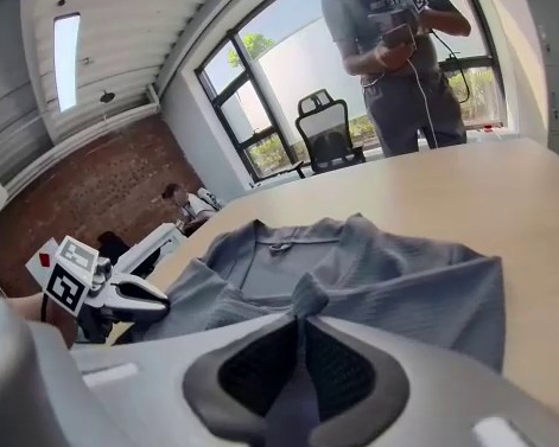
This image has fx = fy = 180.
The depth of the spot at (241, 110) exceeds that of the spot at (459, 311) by 93.6 inches.
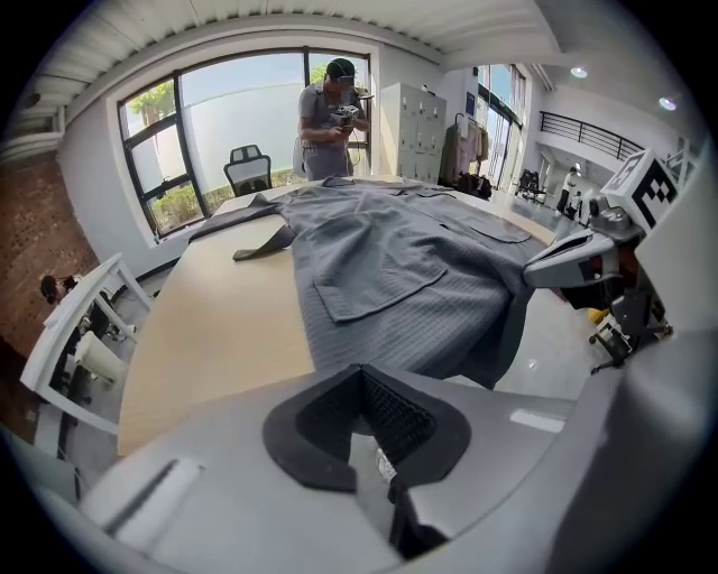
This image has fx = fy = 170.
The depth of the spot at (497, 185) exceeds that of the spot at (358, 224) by 149.2 inches.
